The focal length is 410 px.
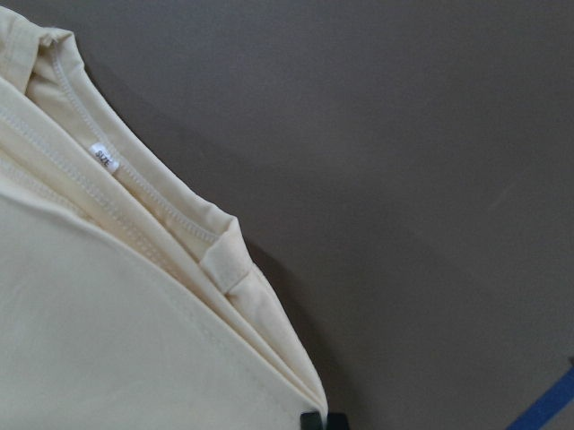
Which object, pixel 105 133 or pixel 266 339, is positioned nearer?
pixel 266 339

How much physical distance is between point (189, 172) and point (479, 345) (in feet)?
0.550

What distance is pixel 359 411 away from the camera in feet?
0.681

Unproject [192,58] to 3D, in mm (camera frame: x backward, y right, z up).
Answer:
(-218, -50, 82)

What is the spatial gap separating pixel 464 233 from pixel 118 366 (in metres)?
0.173

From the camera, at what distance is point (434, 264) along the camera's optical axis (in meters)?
0.199

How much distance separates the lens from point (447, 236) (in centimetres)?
19.7

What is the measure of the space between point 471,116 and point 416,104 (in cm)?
2.6

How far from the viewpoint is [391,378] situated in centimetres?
20.4

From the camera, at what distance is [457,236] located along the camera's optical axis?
0.645ft

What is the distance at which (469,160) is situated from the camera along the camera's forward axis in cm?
19.5

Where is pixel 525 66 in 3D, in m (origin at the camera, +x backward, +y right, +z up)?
(-0.189, 0.108, 0.067)

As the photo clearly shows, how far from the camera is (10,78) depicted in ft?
0.703

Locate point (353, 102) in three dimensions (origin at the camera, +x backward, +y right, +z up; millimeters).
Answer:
(-203, 32, 55)

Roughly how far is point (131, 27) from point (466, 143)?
0.603 feet

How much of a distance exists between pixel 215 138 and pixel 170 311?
9.0cm

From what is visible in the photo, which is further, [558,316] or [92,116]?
[92,116]

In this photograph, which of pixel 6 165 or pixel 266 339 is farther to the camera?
pixel 6 165

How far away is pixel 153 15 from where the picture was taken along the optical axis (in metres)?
0.221

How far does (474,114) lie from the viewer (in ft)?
0.634

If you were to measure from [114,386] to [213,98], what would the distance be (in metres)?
0.148
